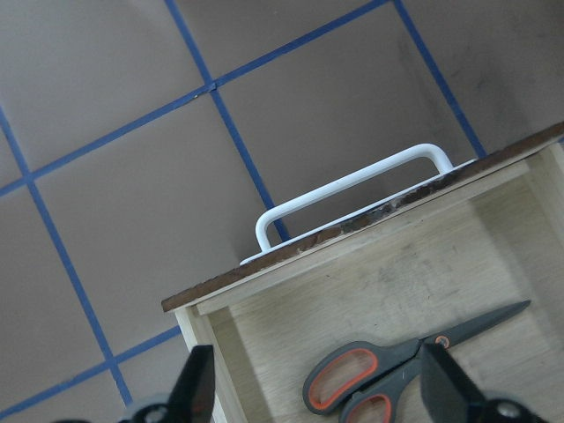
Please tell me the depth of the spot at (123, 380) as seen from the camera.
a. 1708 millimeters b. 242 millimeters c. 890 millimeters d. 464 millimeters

d.

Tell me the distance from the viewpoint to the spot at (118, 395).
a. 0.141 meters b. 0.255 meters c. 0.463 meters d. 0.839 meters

c.

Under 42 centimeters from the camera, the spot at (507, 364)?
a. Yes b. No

a.

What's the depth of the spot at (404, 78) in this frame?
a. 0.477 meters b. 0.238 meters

a.

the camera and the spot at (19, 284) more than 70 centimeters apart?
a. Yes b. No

b.

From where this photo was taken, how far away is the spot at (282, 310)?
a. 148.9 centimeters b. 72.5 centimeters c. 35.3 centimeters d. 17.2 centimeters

c.

